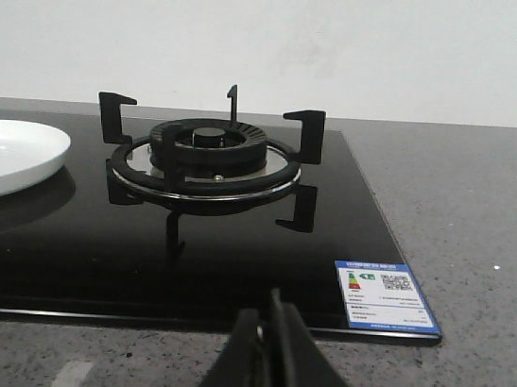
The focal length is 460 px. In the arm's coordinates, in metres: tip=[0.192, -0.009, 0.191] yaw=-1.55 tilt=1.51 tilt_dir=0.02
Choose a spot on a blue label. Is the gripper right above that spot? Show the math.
Blue label: at (383, 294)
Going straight down, the gripper lands: below the picture
Error right in the picture ≈ 0.067 m
Error up in the picture ≈ 0.131 m
Picture right, in the arm's axes = (cos(yaw), sin(yaw)) = (cos(-1.55), sin(-1.55)) = (0.021, -1.000)
Picture up, in the arm's axes = (-sin(yaw), cos(yaw)) = (1.000, 0.021)
Move = error right · picture right + error up · picture up = 0.067 · (0.021, -1.000) + 0.131 · (1.000, 0.021) = (0.132, -0.064) m
Target = tip + move = (0.192, -0.009) + (0.132, -0.064) = (0.324, -0.073) m
Distance to move = √(0.132² + (-0.064)²) = 0.147 m
Lined up (within 0.02 m)? 0.147 ≥ 0.02, so no
